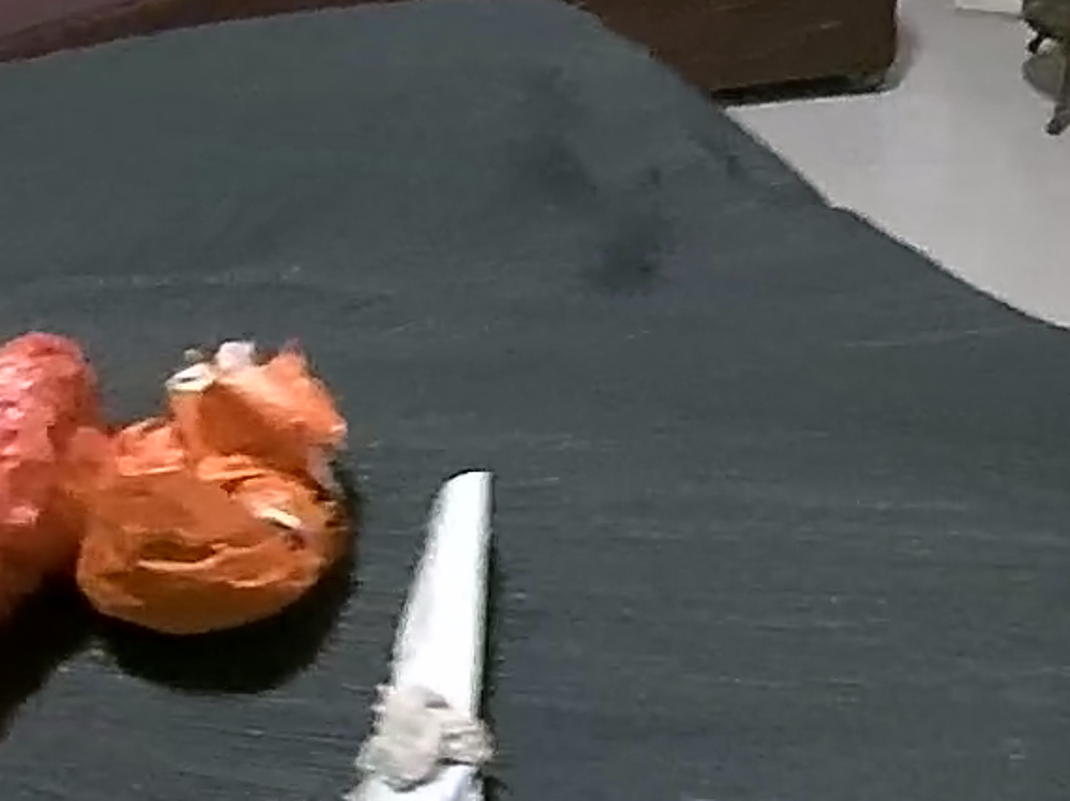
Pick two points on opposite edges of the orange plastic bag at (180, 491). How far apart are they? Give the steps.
True span ≈ 4.2 cm
Opposite edges: (77, 497), (342, 482)
Apparent span = √((342 − 77)² + (497 − 482)²) = 265 px
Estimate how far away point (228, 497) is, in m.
0.17
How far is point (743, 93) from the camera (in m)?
1.53
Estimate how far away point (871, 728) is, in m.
0.15
